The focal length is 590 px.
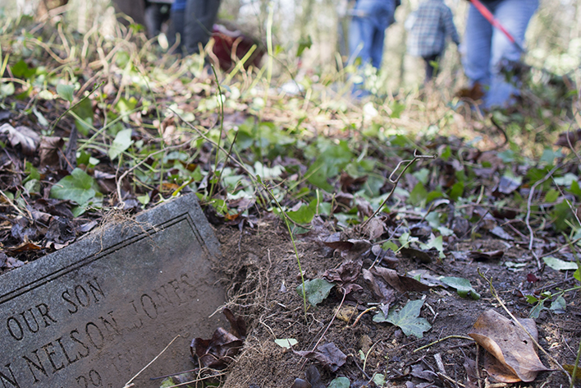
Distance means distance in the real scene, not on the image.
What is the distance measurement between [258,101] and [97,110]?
117 centimetres

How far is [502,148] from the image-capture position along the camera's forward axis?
3.67 metres

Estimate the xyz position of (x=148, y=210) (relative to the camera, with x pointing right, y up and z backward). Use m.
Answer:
(-0.52, -0.06, -2.10)

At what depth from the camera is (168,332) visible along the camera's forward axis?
1990mm

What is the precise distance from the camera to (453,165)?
3.18m

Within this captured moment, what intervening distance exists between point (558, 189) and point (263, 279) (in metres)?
1.48

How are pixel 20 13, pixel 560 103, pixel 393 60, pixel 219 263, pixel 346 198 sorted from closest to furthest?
pixel 219 263 < pixel 346 198 < pixel 20 13 < pixel 560 103 < pixel 393 60

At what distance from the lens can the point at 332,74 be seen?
427 cm

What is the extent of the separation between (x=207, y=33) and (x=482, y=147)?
6.73ft

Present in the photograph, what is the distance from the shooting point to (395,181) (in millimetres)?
2230

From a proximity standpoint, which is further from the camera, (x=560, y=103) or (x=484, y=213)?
(x=560, y=103)

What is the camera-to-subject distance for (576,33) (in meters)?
19.6

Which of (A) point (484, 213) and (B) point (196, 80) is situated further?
(B) point (196, 80)

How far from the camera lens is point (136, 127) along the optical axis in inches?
111

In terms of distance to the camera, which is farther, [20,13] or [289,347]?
[20,13]

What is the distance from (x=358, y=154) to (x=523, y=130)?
5.26ft

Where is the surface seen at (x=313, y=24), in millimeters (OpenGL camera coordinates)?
(475, 3811, -13203)

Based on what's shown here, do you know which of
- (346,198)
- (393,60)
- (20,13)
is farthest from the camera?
(393,60)

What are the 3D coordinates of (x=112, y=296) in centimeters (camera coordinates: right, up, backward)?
(-60, -34, -194)

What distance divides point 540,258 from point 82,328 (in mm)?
1675

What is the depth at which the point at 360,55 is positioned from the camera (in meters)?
5.82

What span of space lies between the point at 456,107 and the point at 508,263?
6.71 feet

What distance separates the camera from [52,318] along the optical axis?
1807mm
